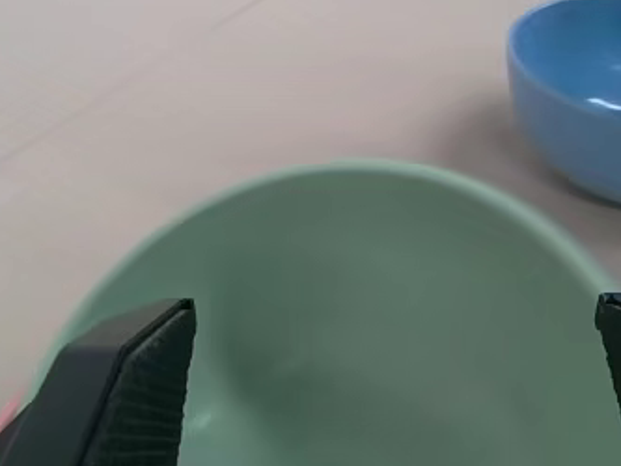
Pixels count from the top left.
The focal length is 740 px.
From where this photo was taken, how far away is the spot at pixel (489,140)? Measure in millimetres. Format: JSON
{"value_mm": 348}

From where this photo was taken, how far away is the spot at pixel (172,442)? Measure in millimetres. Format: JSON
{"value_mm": 87}

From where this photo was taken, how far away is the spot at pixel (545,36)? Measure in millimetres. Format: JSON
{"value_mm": 343}

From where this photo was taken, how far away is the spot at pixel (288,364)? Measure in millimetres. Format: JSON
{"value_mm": 175}

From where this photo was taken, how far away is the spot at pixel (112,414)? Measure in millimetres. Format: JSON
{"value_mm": 68}

